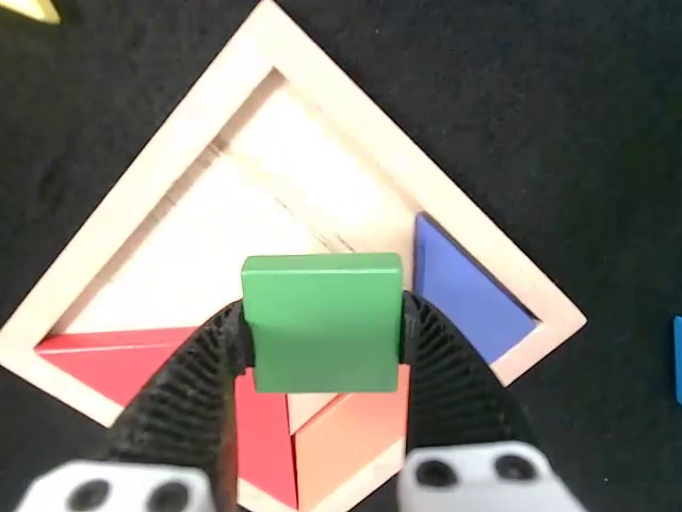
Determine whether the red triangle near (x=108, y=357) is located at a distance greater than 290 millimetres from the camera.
No

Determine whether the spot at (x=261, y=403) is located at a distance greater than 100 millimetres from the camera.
Yes

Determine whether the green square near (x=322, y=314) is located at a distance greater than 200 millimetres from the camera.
No

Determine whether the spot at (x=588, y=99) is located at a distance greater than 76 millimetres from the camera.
Yes

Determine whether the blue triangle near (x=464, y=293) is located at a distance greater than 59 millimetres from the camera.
Yes

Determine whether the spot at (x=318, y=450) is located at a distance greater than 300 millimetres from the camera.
No

